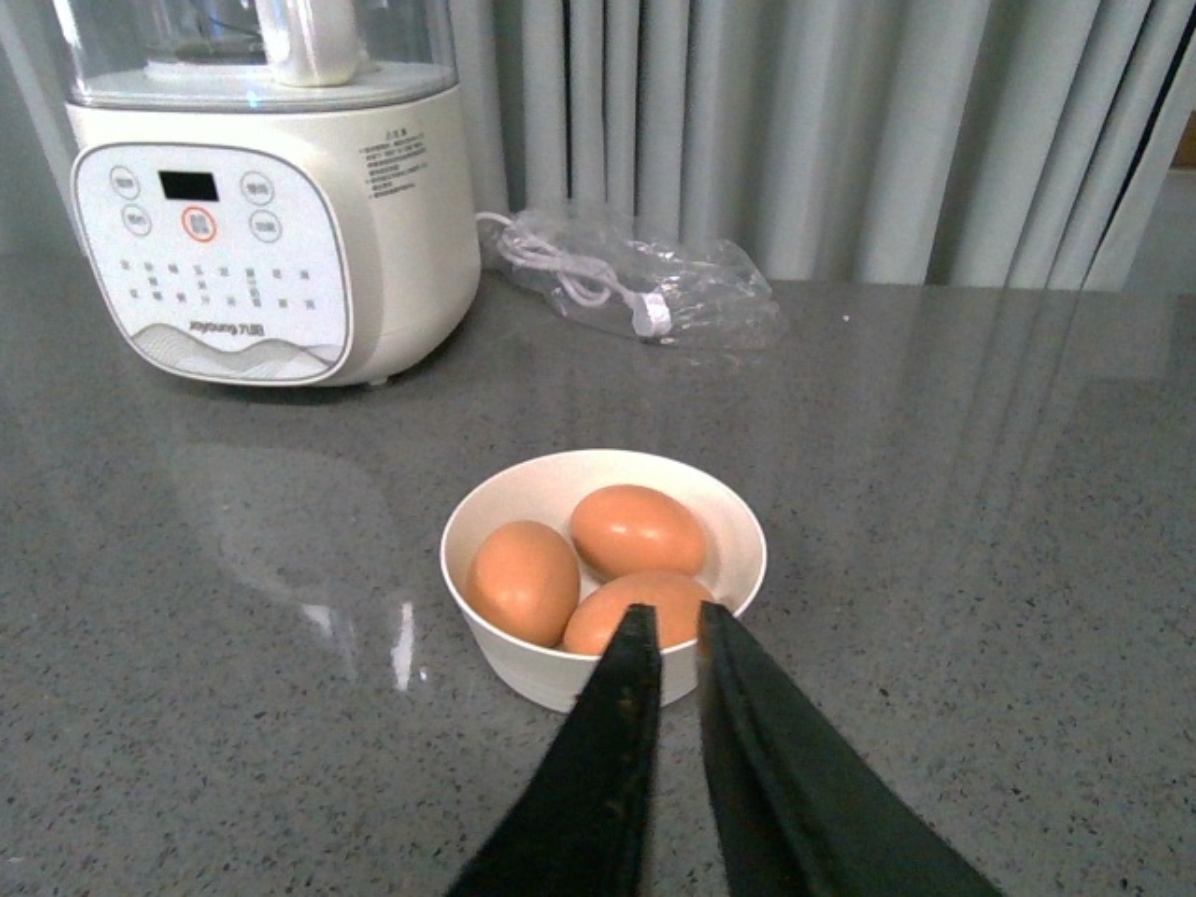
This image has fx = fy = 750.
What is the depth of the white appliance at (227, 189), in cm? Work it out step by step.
True size ≈ 21.5 cm
Endpoints: (74, 205), (465, 166)
Size in the image = √((465 − 74)² + (205 − 166)²) = 393 px
Depth = focal length × true size ÷ size in the image = 750 × 21.5 ÷ 393 = 41.0 cm
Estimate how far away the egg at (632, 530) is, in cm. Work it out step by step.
True size ≈ 5.3 cm
Endpoints: (570, 533), (701, 527)
Size in the image = √((701 − 570)² + (533 − 527)²) = 131 px
Depth = focal length × true size ÷ size in the image = 750 × 5.3 ÷ 131 = 30.3 cm
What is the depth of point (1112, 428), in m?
0.44
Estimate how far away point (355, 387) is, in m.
0.48
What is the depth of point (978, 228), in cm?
63.8
